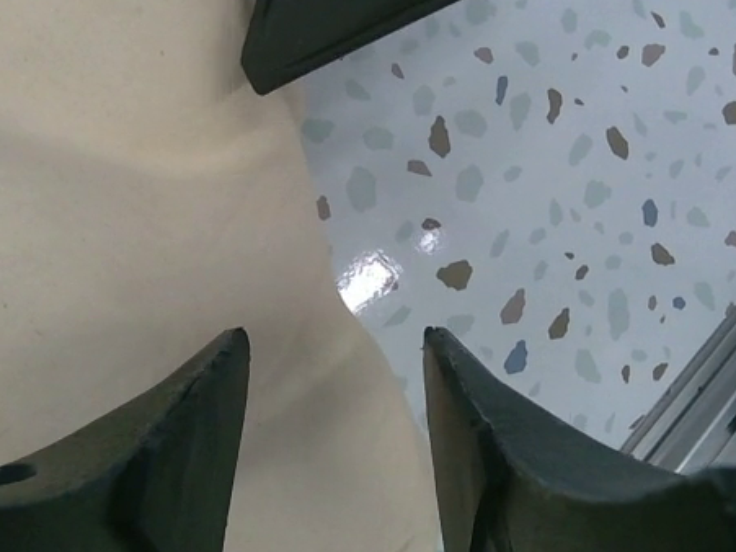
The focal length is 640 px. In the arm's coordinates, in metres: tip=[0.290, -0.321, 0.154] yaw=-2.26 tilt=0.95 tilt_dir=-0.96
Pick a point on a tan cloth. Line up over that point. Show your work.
Tan cloth: at (77, 198)
Going straight down, the gripper lands at: (244, 309)
Error right in the image ~ -0.063 m
Error up in the image ~ 0.042 m
Image right, in the arm's axes = (cos(yaw), sin(yaw)) = (cos(-2.26), sin(-2.26)) = (-0.636, -0.772)
Image up, in the arm's axes = (-sin(yaw), cos(yaw)) = (0.772, -0.636)
Move = error right * image right + error up * image up = -0.063 * (-0.636, -0.772) + 0.042 * (0.772, -0.636) = (0.072, 0.022) m
Target = tip + move = (0.290, -0.321) + (0.072, 0.022) = (0.362, -0.299) m
Distance to move = sqrt(0.072**2 + 0.022**2) = 0.075 m
Lined up before the move (within 0.02 m)? 0.075 >= 0.02, so no
